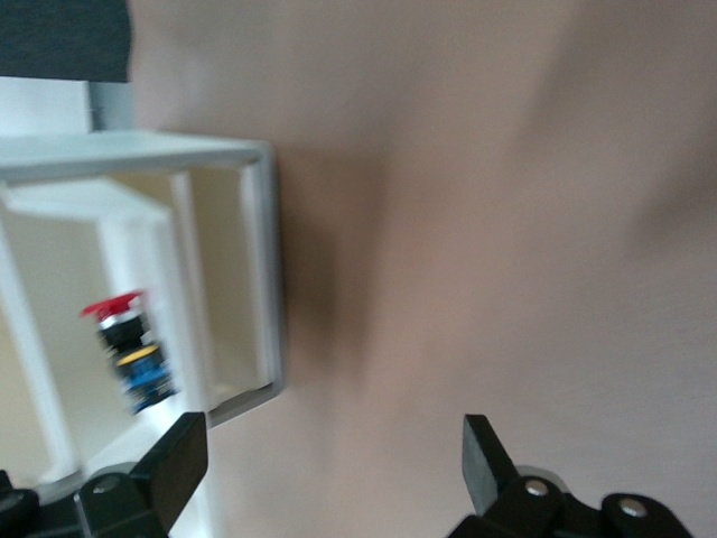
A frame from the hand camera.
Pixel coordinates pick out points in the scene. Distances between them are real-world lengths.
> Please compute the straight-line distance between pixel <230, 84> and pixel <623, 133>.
roughly 0.382 metres
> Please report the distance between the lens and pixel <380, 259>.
roughly 0.332 metres
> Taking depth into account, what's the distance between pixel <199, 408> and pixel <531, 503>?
roughly 0.327 metres
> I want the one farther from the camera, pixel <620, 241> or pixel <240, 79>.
pixel <240, 79>
